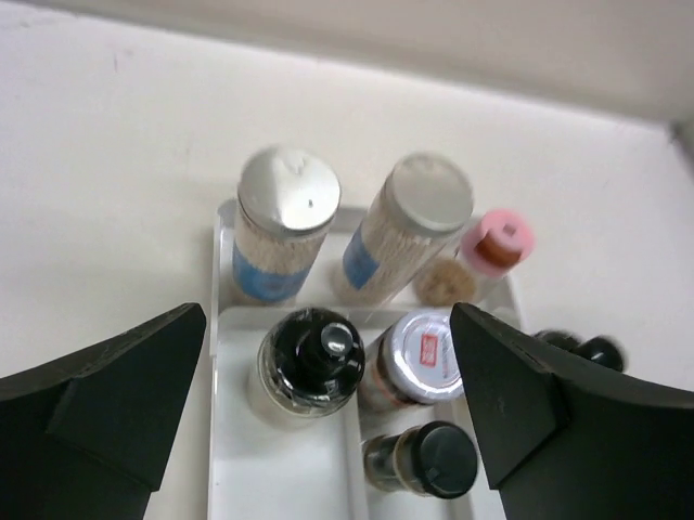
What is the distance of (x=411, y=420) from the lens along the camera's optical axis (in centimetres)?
34.7

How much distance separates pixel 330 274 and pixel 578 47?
1.588 ft

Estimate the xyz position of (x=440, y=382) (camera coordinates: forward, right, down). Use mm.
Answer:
(265, 64, 73)

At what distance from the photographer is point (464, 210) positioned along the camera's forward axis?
266 mm

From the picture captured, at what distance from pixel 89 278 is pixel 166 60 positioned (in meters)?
0.268

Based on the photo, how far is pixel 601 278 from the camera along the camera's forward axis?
0.483 meters

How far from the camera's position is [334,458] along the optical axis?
0.320 meters

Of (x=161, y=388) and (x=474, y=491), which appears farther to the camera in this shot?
(x=474, y=491)

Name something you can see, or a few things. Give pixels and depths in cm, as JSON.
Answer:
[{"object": "black-capped jar", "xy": [431, 462], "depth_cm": 23.1}, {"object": "white-lidded jar", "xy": [426, 355], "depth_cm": 27.1}, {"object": "pink-capped jar", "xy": [497, 241], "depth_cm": 31.9}, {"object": "black-topped bottle", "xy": [311, 362], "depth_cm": 21.6}]

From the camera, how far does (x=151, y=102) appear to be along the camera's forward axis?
1.407 ft

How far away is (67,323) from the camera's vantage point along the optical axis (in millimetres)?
315

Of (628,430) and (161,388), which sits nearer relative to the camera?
(628,430)

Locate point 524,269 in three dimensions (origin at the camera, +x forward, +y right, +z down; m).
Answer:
(0.459, 0.202, 0.003)

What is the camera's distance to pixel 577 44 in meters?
0.564

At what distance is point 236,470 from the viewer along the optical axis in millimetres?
299

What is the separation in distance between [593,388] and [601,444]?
1.0 centimetres

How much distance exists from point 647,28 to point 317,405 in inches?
25.65

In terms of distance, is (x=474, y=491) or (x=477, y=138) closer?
(x=474, y=491)
